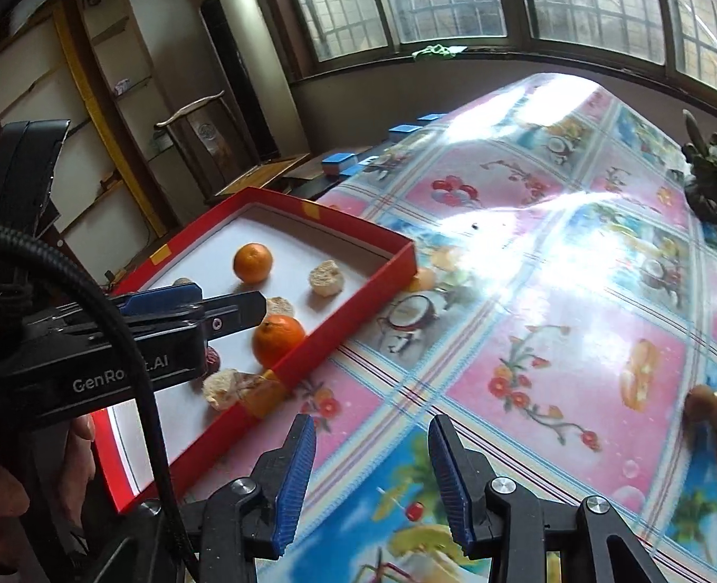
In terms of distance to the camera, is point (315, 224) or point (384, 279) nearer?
point (384, 279)

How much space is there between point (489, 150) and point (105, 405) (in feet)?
1.25

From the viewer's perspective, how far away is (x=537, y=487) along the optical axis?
0.11 metres

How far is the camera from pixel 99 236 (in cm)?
147.0

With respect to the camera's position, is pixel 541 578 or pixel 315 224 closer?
pixel 541 578

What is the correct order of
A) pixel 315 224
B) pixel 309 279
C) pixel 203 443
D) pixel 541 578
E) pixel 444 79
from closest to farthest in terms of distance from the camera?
pixel 541 578
pixel 203 443
pixel 309 279
pixel 315 224
pixel 444 79

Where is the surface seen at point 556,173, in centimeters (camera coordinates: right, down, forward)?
(21.1, -13.8, 29.1)

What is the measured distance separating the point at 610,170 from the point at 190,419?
488 mm

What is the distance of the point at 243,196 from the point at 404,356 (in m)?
0.30

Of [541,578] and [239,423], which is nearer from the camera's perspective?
[541,578]

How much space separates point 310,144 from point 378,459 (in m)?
2.15

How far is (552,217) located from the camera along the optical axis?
25.8 centimetres

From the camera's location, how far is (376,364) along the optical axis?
19.0 cm

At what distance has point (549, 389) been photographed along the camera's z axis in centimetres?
14.8

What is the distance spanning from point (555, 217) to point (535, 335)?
0.481 feet

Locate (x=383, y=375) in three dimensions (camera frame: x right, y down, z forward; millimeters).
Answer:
(14, 48, 183)

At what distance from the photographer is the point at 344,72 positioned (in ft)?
4.82

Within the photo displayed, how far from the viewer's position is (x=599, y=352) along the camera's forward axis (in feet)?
0.50

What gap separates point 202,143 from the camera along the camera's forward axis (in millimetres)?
1405

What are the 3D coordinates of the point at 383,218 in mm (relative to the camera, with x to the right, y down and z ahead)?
(24, -70, 306)

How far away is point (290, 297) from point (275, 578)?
0.19 metres

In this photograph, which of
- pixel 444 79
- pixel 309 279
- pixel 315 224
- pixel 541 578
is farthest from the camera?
pixel 444 79

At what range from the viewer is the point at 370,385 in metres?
0.18
